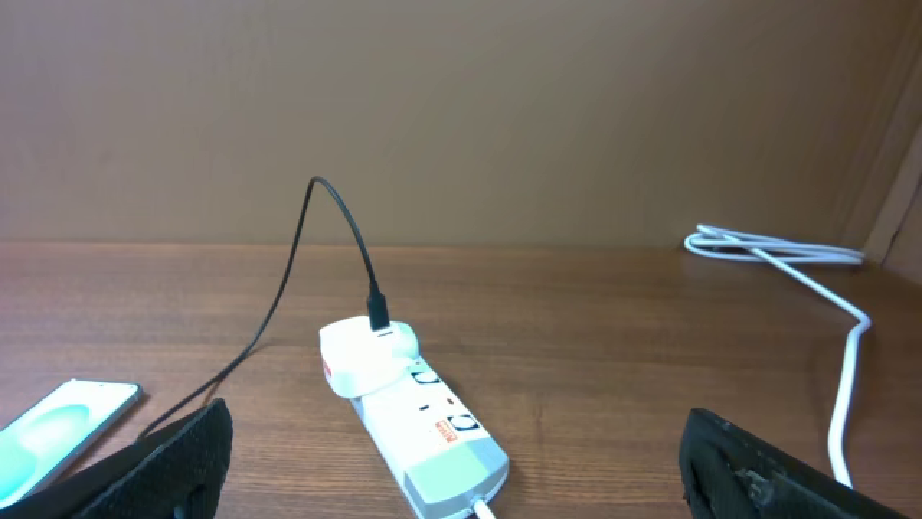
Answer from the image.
Could you estimate how far the phone is from the fingertips of the gripper? Reply in plain English.
About 38 centimeters.
